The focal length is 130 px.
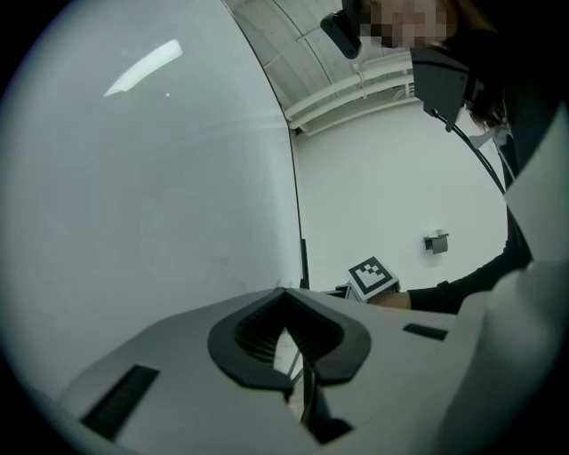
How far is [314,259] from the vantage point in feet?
4.27

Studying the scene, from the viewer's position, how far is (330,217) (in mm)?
1296

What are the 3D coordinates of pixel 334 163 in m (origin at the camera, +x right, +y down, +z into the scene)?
(0.541, -0.686, 1.364)

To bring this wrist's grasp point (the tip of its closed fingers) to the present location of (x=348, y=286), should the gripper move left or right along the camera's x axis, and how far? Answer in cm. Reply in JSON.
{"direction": "right", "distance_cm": 8.8}

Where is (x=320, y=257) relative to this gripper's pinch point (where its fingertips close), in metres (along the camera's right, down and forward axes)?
(0.332, 0.267, 1.165)

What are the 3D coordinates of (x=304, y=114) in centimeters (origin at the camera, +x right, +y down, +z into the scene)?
(22.0, -131.7, 132.0)

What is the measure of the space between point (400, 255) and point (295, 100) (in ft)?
6.75

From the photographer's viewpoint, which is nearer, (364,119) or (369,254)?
(369,254)

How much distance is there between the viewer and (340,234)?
1.21 m

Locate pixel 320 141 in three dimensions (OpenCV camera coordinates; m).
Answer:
(0.438, -1.057, 1.518)

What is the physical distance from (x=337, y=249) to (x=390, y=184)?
79.1cm

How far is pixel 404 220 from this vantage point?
92.5 centimetres

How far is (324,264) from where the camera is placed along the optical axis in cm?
123.8

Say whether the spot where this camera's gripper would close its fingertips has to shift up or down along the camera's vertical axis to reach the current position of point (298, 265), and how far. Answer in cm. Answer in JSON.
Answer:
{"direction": "down", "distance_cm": 7.4}

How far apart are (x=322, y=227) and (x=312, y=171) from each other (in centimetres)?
68.1

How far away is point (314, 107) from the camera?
1243 mm

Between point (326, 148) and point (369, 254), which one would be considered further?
point (326, 148)

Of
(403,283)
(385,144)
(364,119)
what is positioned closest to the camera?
(403,283)

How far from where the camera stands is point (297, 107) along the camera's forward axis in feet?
3.77

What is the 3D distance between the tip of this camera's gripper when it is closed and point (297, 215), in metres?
0.39

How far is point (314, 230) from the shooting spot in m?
1.36

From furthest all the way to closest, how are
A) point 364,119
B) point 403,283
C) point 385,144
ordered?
point 364,119 > point 385,144 > point 403,283

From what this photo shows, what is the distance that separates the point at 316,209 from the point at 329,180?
0.34 metres

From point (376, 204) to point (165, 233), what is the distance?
1360mm

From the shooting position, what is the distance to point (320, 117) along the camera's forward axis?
1539 mm

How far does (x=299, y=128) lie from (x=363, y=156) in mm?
1075

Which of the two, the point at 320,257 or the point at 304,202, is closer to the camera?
the point at 320,257
